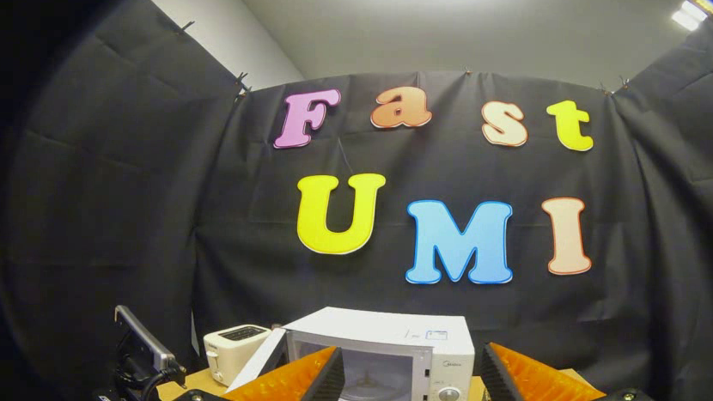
* **estimated depth of the microwave at (394, 371):** 51 cm
* **camera range to the spot at (538, 288):** 70 cm
* **the spot at (569, 385) vs the spot at (248, 145) nearer:** The spot at (569, 385)
* **deeper of the spot at (228, 398) and the spot at (354, 124):** The spot at (354, 124)
* **front-most of the spot at (479, 282), the spot at (319, 118):** The spot at (479, 282)
* **measured distance the microwave at (394, 371) to the spot at (479, 282):** 44 cm
* **measured distance the spot at (569, 385) to the spot at (248, 145):** 130 cm
